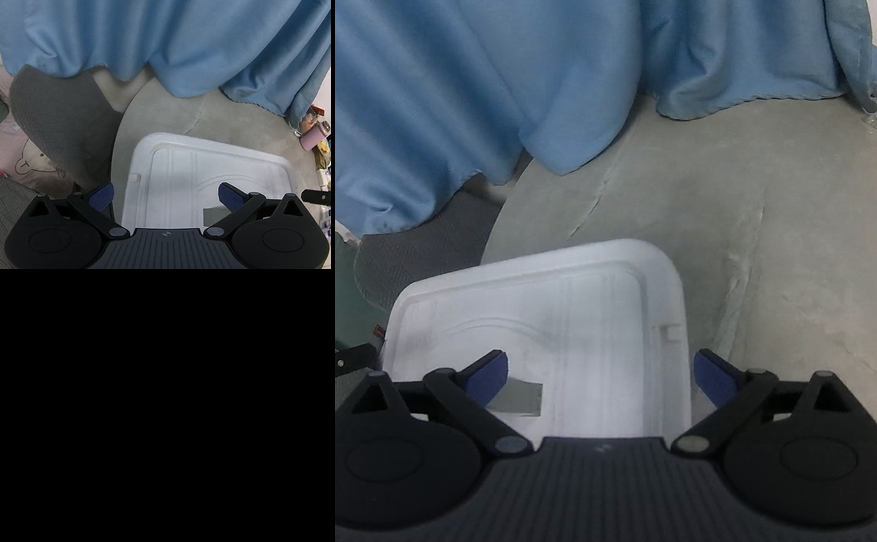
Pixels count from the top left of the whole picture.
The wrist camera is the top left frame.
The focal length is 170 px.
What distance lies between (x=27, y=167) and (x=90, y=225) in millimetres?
839

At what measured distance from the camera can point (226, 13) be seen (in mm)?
411

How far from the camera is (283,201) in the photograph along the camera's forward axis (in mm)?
73

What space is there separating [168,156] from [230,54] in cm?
45.7

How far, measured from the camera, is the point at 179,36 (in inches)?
20.45

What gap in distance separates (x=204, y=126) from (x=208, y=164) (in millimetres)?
315

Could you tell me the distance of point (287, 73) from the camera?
0.568 metres

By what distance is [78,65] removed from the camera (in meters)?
0.534

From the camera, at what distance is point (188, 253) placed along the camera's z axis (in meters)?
0.046

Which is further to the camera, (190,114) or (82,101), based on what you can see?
(82,101)

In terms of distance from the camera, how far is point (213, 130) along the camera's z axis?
1.775 ft

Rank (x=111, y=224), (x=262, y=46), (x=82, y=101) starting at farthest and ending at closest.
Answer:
(x=82, y=101) > (x=262, y=46) > (x=111, y=224)

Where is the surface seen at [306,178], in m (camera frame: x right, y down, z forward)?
(0.645, 0.190, 0.532)

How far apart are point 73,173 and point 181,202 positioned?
543 millimetres

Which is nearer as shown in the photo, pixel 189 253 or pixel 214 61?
pixel 189 253

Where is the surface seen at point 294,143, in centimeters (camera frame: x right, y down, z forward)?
(64.6, 3.2, 64.8)

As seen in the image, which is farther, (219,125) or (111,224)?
(219,125)

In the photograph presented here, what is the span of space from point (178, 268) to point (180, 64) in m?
0.606

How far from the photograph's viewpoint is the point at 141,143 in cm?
24.0

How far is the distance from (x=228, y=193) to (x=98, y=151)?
0.693 metres

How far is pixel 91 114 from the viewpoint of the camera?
0.690 meters

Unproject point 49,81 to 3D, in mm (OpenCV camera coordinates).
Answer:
(-395, -188, 444)

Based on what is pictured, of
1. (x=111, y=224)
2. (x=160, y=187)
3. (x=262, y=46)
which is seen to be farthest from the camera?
(x=262, y=46)
